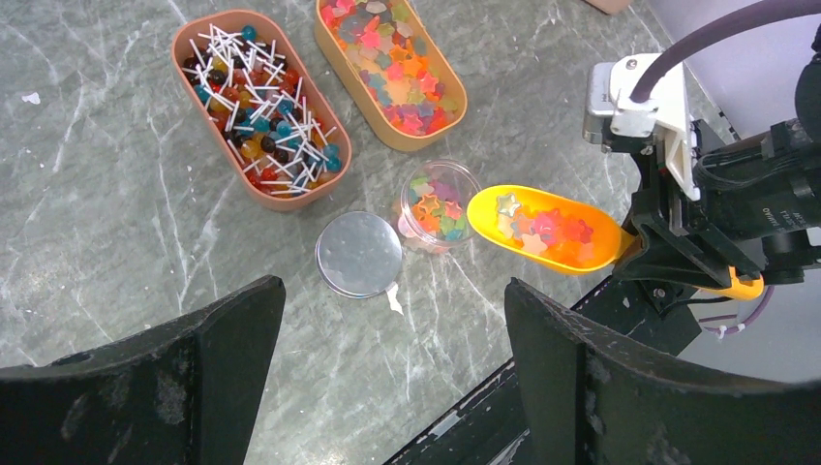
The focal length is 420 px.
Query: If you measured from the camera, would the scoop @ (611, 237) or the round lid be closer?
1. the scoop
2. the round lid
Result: 1
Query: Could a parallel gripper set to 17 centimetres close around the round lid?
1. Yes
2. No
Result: 1
